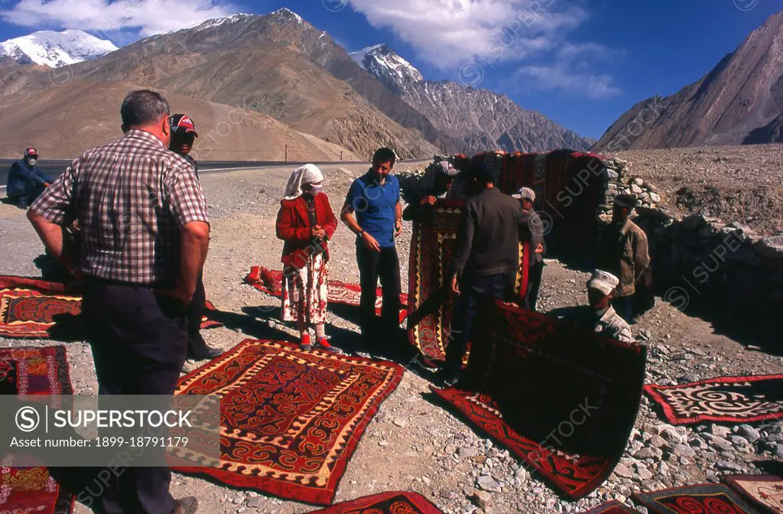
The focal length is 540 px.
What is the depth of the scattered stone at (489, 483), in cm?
313.5
